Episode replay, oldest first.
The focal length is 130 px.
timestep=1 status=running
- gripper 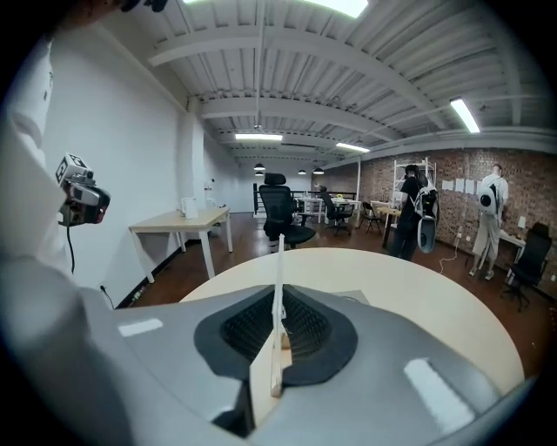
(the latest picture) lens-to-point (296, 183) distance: 5.77m
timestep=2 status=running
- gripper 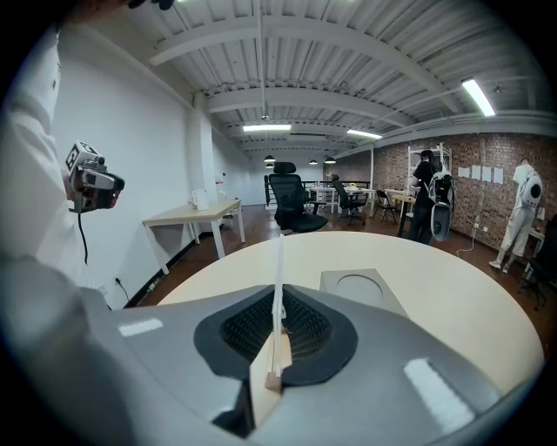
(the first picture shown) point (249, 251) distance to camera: 2.19m
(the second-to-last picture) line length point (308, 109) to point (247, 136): 1.55m
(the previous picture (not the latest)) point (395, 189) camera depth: 3.03m
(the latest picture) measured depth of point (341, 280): 0.22m
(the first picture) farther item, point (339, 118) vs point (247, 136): point (247, 136)
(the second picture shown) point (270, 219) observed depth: 3.56m
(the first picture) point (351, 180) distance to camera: 5.34m
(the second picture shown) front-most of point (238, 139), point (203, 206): point (203, 206)
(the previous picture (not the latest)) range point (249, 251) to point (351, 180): 5.37m
